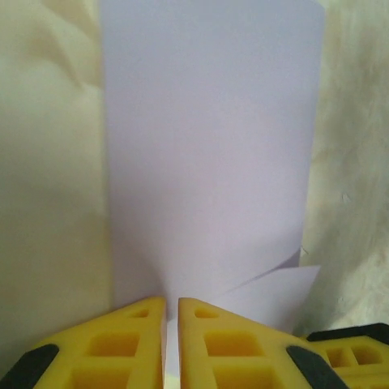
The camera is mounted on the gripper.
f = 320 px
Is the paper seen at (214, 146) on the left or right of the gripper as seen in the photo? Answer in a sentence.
With the gripper as reference, the paper seen at (214, 146) sits to the right.
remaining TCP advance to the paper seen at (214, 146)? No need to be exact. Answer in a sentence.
For the fingertips to be even with the paper seen at (214, 146), the arm must advance 1 in.
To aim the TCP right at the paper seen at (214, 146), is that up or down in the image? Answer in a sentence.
For the jaws to point directly at the paper seen at (214, 146), the camera frame direction is up.
